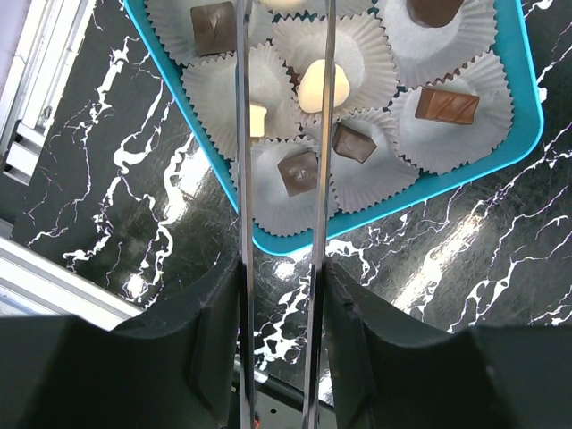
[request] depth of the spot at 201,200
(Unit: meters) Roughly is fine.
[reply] 0.28 m.
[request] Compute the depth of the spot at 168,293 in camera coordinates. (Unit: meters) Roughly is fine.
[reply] 0.31 m.
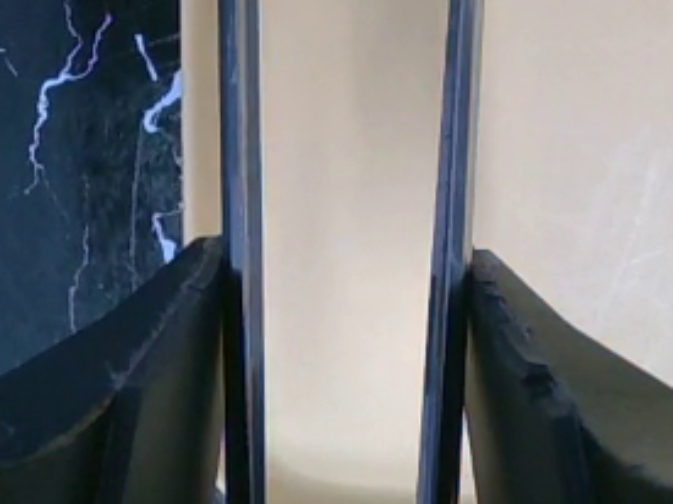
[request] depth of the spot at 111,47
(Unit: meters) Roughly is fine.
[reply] 0.22 m.
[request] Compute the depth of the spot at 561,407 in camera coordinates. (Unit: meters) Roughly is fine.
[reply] 0.09 m.
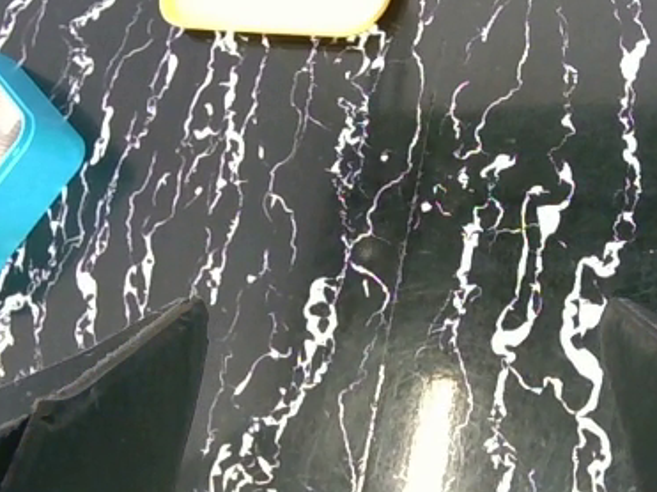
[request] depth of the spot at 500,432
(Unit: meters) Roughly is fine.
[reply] 0.39 m.
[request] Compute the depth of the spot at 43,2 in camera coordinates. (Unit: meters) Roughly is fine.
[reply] 0.70 m.
